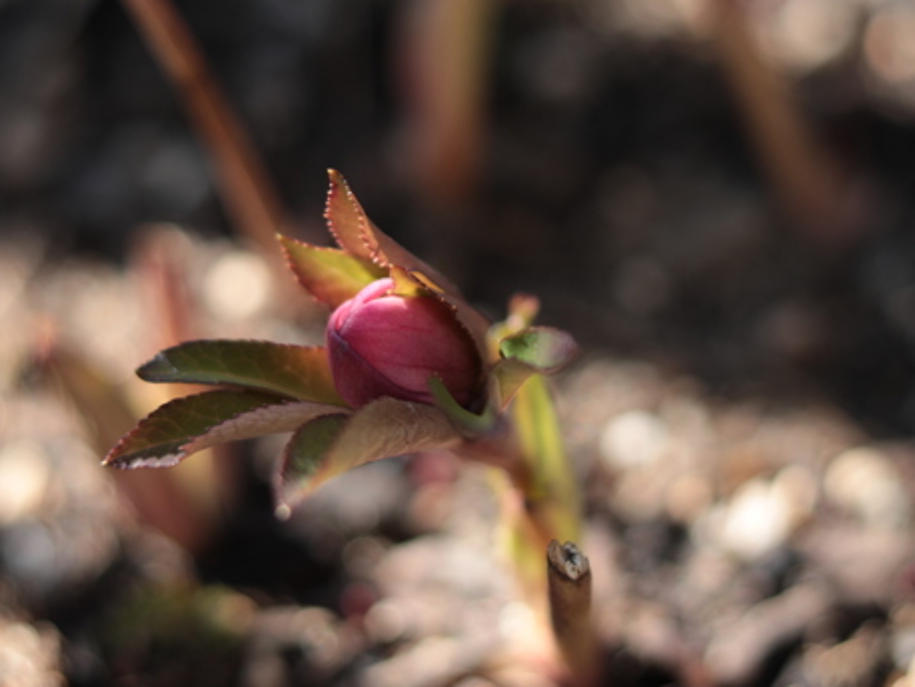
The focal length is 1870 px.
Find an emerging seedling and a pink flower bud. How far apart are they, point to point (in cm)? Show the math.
Emerging seedling: at (386, 392), depth ≈ 17.8 cm
Pink flower bud: at (400, 348), depth ≈ 17.7 cm
Difference across the image ≈ 0.5 cm
Depth difference = 17.8 - 17.7 = 0.1 cm
Total distance = sqrt(difference across the image^2 + depth difference^2) = sqrt(0.5^2 + 0.1^2) = 0.5 cm
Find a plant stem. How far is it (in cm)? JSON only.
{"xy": [170, 56], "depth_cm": 21.7}
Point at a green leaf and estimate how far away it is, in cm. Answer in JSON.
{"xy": [210, 426], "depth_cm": 17.6}
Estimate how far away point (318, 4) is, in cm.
31.1
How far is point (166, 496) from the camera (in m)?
0.233
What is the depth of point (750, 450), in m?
0.252
